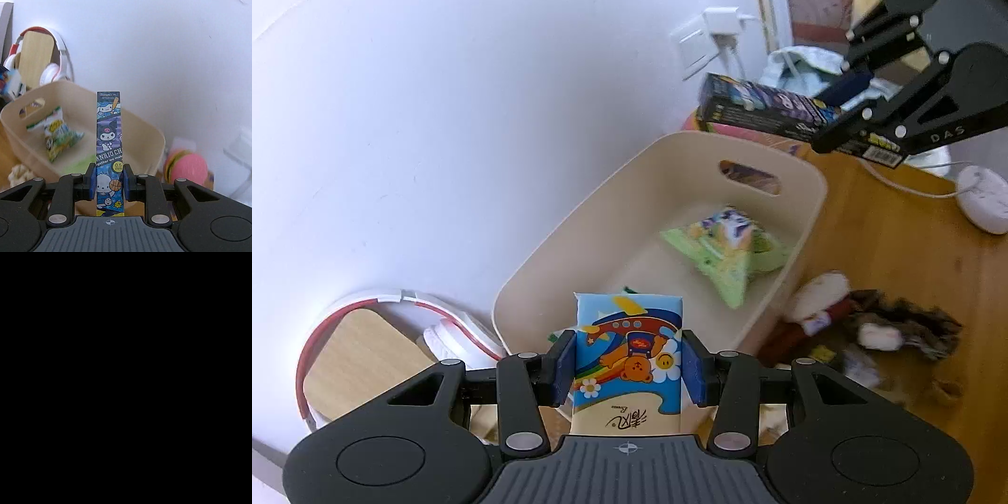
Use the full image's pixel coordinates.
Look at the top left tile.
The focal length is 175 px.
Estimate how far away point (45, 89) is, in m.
0.387
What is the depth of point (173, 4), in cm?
27.9
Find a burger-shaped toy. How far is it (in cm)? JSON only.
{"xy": [186, 166], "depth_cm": 31.9}
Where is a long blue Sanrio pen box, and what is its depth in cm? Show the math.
Location: (109, 141)
Edge pixels: (95, 154), (122, 153)
Apparent size = √((122 − 95)² + (154 − 153)²) = 27 px
Physical size ≈ 1.9 cm
Distance = focal length × physical size / apparent size = 175 × 1.9 / 27 = 12.3 cm
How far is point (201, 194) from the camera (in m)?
0.073
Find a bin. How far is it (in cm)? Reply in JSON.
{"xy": [148, 132], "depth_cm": 36.9}
